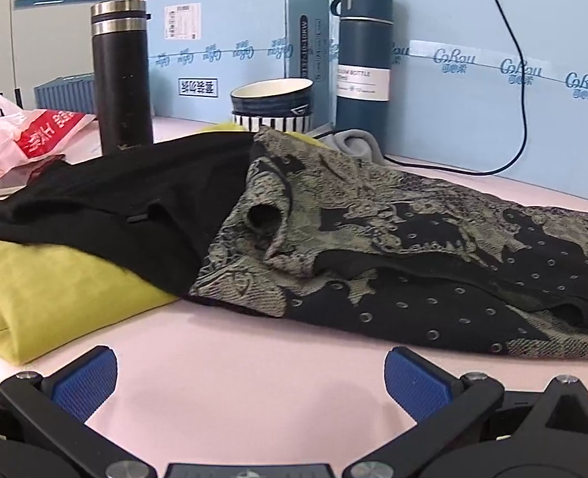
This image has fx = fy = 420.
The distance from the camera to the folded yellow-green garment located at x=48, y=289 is seven inches.
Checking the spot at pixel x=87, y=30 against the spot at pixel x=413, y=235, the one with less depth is the spot at pixel x=413, y=235.
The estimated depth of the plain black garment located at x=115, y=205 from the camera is ten inches.
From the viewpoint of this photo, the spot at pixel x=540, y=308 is eight inches away.
